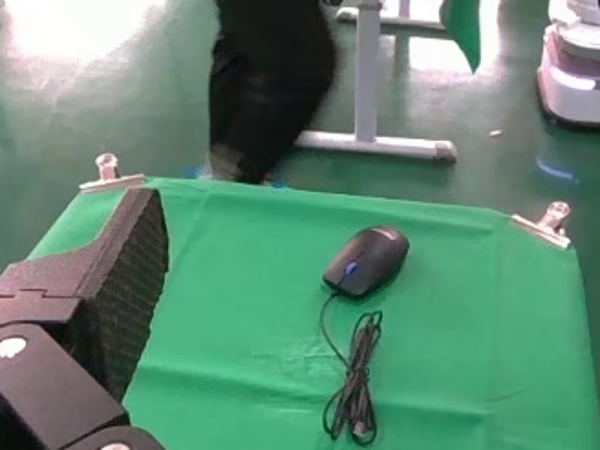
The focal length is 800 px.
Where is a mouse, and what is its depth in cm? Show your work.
Position in the image: (364, 262)
Edges: (342, 295), (395, 229)
Span in the image = sqrt((395 - 342)**2 + (295 - 229)**2) = 85 px
Real span ~ 9.4 cm
Distance = focal length * real span / span in the image = 800 * 9.4 / 85 = 88.5 cm
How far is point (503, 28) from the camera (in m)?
3.225
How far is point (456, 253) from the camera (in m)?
0.896
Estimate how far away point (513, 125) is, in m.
2.584
